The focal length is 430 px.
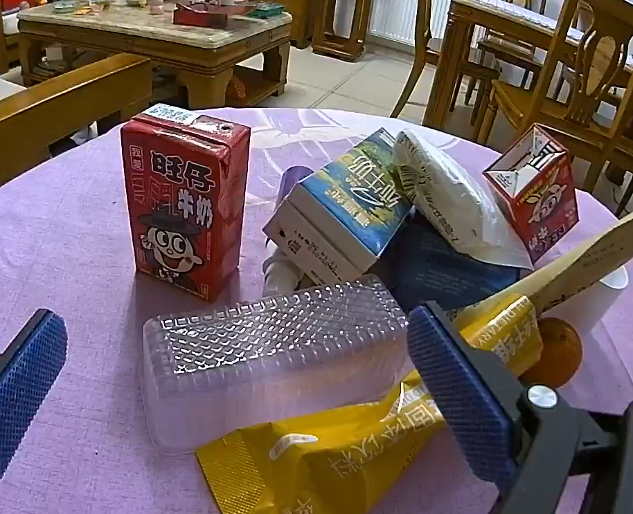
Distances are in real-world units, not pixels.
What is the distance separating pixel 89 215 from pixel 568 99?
5.288ft

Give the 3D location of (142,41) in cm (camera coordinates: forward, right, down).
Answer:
(148.8, -69.7, -88.3)

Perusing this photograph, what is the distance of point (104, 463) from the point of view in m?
0.133

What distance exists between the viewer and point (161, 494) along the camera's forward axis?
0.430ft

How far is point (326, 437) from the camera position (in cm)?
12.9

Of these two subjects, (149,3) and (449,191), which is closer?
(449,191)

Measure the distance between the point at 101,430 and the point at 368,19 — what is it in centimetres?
335.9

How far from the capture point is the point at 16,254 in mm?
189

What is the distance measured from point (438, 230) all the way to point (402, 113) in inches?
89.15

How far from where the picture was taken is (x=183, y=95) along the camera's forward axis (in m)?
1.733

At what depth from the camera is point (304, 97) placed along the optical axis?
2238 mm

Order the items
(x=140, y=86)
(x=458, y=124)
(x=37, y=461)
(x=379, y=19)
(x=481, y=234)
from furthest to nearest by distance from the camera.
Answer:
(x=379, y=19) > (x=458, y=124) > (x=140, y=86) > (x=481, y=234) > (x=37, y=461)

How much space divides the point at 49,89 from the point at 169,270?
757mm

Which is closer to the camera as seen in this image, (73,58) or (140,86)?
(140,86)

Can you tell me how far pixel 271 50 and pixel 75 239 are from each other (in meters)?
2.108

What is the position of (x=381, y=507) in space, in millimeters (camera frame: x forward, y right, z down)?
(140, 28, 94)

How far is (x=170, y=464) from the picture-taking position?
0.464ft

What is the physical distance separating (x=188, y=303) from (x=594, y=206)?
0.366 m

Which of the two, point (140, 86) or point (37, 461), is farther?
point (140, 86)

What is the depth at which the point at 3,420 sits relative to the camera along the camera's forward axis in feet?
0.220

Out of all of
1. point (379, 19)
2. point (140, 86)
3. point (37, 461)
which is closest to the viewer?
point (37, 461)

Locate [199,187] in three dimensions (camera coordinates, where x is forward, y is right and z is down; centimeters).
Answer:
(15.9, -4.5, -2.7)

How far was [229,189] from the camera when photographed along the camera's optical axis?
0.537ft
